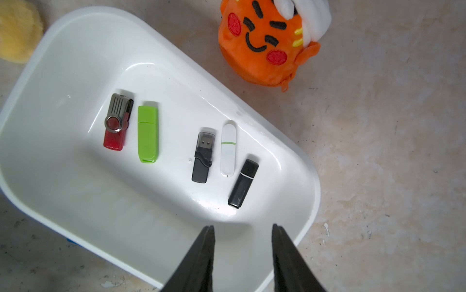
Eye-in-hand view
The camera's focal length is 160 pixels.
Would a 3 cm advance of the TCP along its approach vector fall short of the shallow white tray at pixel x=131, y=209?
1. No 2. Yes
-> 2
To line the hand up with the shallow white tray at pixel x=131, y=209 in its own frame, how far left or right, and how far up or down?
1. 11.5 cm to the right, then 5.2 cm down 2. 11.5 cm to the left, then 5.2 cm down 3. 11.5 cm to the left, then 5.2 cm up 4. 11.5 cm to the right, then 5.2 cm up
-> 2
